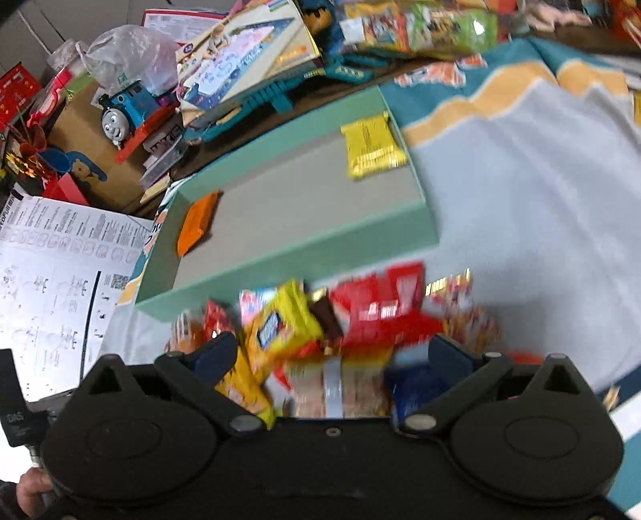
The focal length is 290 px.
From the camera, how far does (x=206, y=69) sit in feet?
1.630

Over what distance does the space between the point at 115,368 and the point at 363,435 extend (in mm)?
70

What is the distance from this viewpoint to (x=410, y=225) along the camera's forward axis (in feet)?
0.765

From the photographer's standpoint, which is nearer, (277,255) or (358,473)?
(358,473)

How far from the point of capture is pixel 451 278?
22.3cm

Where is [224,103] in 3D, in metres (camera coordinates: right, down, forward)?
(-0.217, -0.324, 0.508)

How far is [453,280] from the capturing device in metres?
0.220

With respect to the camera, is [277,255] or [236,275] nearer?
[277,255]

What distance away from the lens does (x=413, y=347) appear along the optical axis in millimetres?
198

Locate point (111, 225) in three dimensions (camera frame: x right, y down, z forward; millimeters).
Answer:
(-628, -111, 674)

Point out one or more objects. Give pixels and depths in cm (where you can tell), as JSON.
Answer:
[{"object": "shallow green box", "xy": [289, 256], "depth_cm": 26.2}, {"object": "toy train", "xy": [128, 110], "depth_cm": 53.7}, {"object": "orange packet", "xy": [196, 226], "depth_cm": 42.9}, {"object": "printed white sheet", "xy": [52, 280]}, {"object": "yellow box", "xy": [281, 326], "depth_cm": 24.5}, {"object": "yellow packet", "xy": [373, 145], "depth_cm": 33.4}]

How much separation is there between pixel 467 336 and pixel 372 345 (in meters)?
0.070

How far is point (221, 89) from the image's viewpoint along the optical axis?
496mm

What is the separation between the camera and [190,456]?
0.042 meters

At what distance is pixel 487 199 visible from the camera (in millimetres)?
253

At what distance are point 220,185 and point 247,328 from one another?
301 millimetres

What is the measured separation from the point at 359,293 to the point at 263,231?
0.649 feet

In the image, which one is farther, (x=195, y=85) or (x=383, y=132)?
(x=195, y=85)
